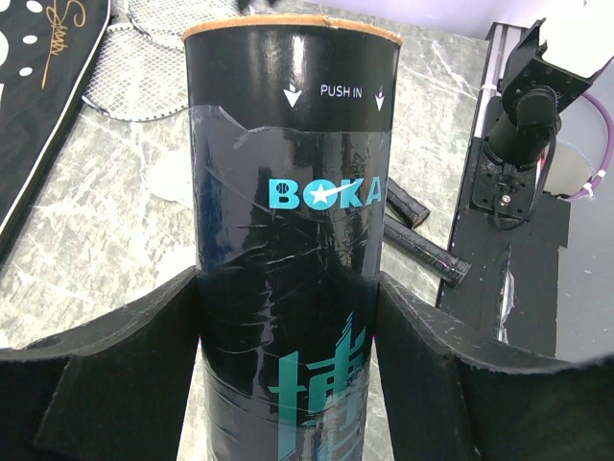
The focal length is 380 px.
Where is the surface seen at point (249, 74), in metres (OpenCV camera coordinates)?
(-0.013, -0.038, 0.090)

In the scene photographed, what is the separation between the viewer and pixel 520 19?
0.610m

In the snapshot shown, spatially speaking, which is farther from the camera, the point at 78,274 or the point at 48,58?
the point at 48,58

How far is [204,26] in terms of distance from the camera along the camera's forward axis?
0.306 ft

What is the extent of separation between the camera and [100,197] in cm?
45.0

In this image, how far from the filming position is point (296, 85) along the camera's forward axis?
3.54 inches

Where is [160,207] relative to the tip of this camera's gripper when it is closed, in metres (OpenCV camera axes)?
(-0.166, -0.047, 0.294)

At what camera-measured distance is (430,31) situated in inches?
24.31

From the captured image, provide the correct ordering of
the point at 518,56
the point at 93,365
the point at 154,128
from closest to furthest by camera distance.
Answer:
the point at 93,365 < the point at 518,56 < the point at 154,128

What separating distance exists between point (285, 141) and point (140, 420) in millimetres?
75

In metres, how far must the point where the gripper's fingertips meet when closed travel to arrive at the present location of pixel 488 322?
0.302

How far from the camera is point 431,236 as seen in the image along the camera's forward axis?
0.425 metres

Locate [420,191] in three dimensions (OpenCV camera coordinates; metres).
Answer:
(0.140, -0.050, 0.456)

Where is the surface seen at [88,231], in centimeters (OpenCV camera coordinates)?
(-24.8, -0.1, 42.6)

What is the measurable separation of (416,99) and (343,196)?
49.5cm

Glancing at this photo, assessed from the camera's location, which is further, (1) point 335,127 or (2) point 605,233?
(2) point 605,233

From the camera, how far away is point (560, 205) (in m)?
0.442

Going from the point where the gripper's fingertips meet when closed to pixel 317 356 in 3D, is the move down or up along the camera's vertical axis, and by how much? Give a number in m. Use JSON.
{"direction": "down", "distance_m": 0.019}

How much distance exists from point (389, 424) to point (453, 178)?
40.7 cm

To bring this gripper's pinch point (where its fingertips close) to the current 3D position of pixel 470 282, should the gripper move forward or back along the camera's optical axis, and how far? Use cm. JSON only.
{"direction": "forward", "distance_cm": 24.6}

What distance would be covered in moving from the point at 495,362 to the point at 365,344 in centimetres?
6.2

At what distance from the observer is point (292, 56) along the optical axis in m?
0.088

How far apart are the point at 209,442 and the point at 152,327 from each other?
0.226 ft

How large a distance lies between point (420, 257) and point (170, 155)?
1.095ft

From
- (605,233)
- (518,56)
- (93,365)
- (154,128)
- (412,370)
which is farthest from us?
(154,128)

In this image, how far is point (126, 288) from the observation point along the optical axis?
39.3 centimetres

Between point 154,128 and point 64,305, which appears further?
point 154,128
